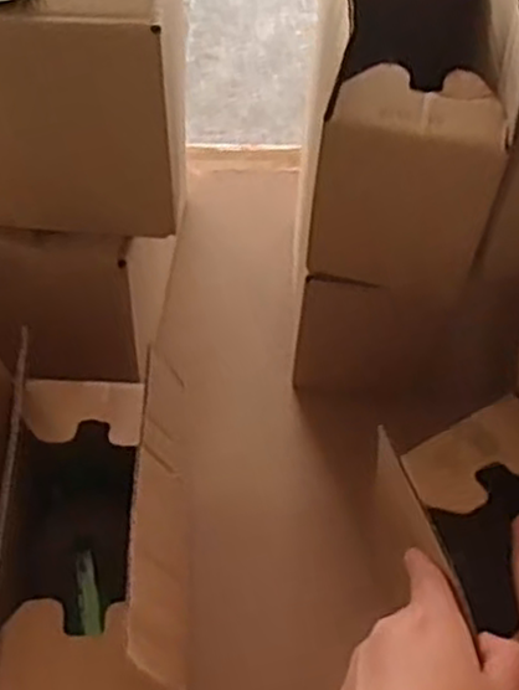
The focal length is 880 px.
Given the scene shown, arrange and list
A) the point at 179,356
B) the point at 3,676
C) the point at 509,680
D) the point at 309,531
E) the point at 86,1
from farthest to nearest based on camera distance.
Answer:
the point at 179,356, the point at 309,531, the point at 86,1, the point at 3,676, the point at 509,680

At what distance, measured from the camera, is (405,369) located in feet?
2.12

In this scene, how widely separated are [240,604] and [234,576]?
20 millimetres

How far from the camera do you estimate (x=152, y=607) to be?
41.4cm

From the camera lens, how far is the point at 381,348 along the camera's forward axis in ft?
2.08

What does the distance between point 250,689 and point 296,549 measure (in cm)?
10.8

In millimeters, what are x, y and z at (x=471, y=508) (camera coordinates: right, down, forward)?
(116, 90, 483)

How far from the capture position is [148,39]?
0.46 metres

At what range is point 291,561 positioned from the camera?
0.62m

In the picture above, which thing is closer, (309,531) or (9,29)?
(9,29)

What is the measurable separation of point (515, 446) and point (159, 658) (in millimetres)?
238

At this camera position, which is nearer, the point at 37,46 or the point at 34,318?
the point at 37,46

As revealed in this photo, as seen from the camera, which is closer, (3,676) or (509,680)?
(509,680)

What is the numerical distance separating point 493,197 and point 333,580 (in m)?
0.29

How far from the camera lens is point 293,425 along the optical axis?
27.45 inches

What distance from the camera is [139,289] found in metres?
0.74

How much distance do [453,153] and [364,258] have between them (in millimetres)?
98

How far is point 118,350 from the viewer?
60.9 cm

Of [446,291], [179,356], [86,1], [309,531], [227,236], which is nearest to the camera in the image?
[86,1]

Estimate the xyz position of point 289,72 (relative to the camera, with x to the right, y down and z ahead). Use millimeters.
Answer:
(83, -744, 2423)

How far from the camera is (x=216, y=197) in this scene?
81.9 cm

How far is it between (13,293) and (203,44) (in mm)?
2030

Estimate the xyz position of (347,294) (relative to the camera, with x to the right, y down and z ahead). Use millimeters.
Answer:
(60, -34, 608)
